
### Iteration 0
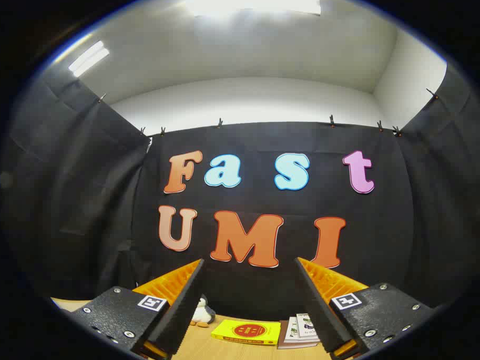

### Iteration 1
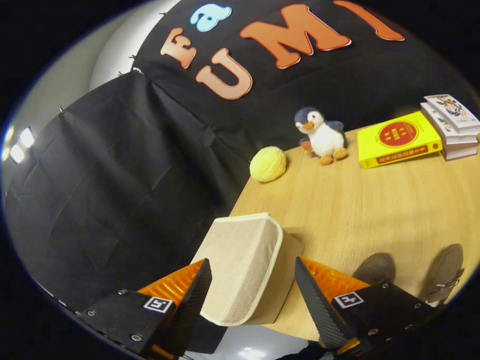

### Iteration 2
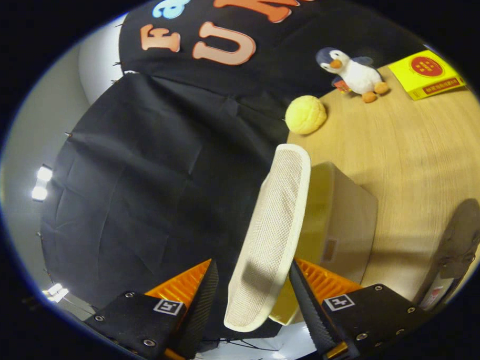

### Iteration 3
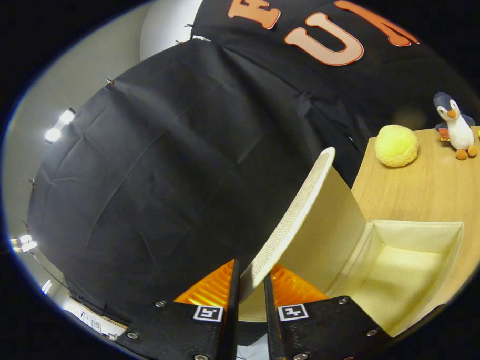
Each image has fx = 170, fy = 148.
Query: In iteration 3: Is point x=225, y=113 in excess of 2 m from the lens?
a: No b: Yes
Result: a

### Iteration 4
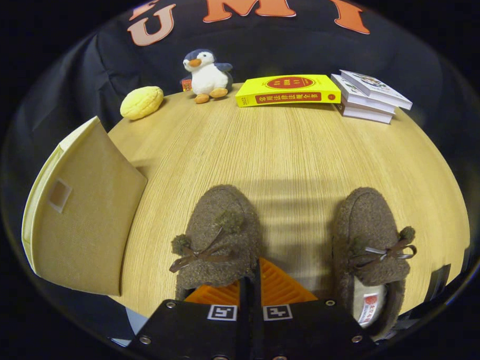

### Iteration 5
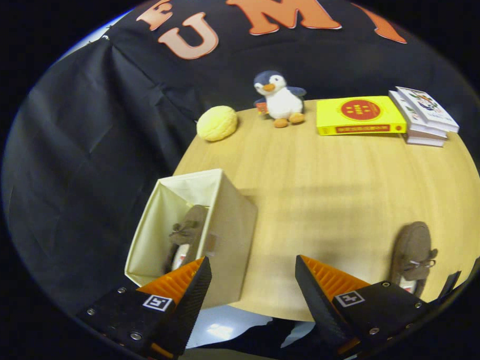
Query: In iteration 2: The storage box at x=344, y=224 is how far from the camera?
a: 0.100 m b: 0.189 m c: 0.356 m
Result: b
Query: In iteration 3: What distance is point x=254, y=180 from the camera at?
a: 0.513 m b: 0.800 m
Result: b
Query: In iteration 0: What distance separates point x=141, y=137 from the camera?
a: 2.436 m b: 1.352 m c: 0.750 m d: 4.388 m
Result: b
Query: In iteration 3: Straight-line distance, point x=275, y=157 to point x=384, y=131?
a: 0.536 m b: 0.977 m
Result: a
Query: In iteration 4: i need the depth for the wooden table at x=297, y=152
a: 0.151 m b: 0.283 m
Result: b
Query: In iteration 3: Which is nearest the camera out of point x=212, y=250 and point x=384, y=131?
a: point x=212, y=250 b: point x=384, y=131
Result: b
